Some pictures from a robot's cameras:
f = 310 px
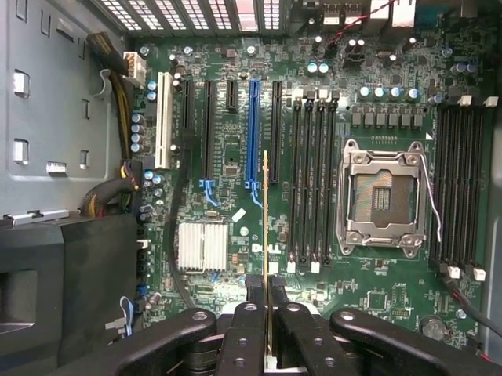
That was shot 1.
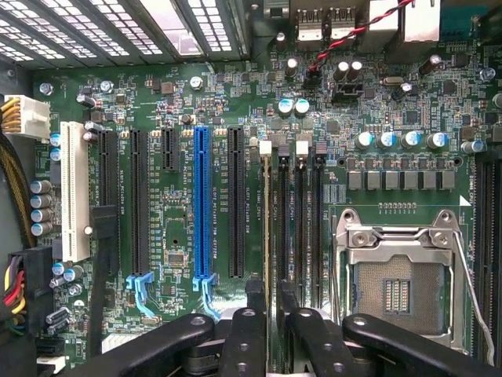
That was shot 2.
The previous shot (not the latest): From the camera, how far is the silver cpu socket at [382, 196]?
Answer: About 27 cm
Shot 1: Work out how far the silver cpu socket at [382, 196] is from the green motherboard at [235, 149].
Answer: About 14 cm
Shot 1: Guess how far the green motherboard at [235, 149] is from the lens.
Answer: About 28 cm
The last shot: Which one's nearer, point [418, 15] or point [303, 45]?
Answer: Point [418, 15]
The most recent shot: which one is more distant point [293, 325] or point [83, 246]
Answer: Point [83, 246]
